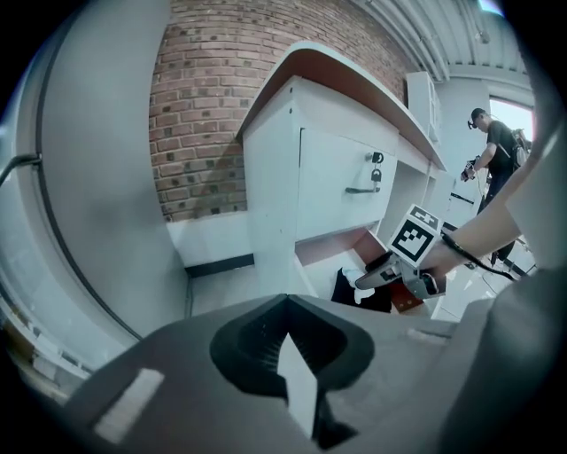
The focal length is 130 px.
nearer the camera, pixel (381, 218) or pixel (217, 123): pixel (381, 218)
nearer the camera, pixel (207, 221) or pixel (371, 199): pixel (371, 199)
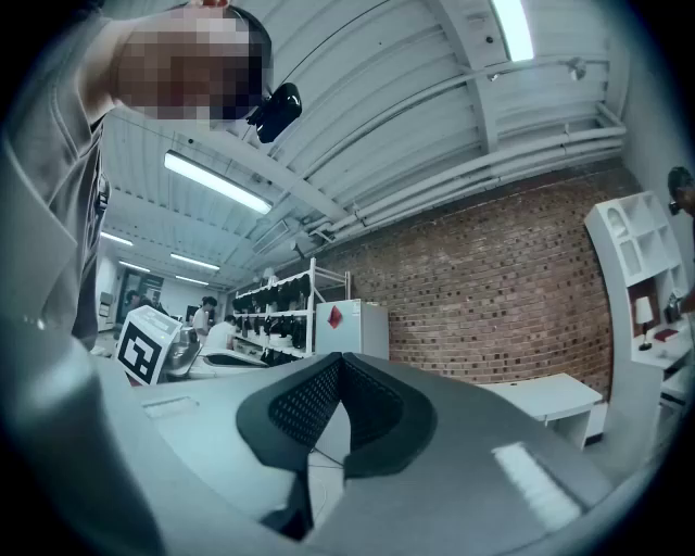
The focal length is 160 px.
nearer the camera, pixel (283, 325) or pixel (488, 248): pixel (488, 248)
